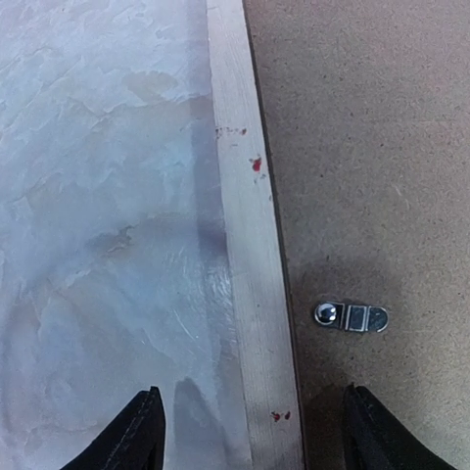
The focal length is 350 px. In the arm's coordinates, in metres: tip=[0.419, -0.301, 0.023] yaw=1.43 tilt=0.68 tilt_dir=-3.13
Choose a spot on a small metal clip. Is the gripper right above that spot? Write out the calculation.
Small metal clip: at (360, 318)
Spot straight below the gripper: (251, 406)
Error right in the image ≈ 0.034 m
Error up in the image ≈ 0.026 m
Image right, in the arm's axes = (cos(yaw), sin(yaw)) = (cos(1.43), sin(1.43)) = (0.140, 0.990)
Image up, in the arm's axes = (-sin(yaw), cos(yaw)) = (-0.990, 0.140)
Move = error right × image right + error up × image up = 0.034 × (0.140, 0.990) + 0.026 × (-0.990, 0.140) = (-0.021, 0.037) m
New position = tip + move = (0.419, -0.301) + (-0.021, 0.037) = (0.398, -0.264) m
Length of the move = √((-0.021)² + 0.037²) = 0.043 m
Lined up (within 0.02 m)? 0.043 ≥ 0.02, so no
